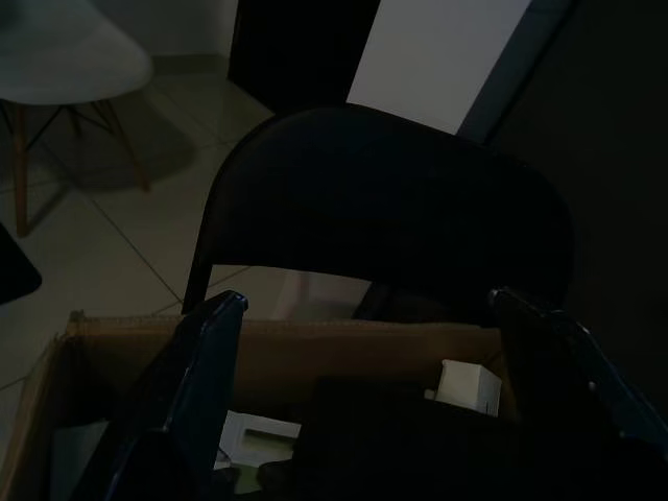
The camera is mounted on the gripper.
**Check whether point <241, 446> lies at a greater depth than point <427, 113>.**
no

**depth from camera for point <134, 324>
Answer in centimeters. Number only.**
34

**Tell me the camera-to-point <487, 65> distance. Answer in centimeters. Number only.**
42

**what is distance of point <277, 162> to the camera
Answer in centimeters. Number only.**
42

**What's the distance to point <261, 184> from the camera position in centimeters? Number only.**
42

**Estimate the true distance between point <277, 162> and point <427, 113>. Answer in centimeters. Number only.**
18

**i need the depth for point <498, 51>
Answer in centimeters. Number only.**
41

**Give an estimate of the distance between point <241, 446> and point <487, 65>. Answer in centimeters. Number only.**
43

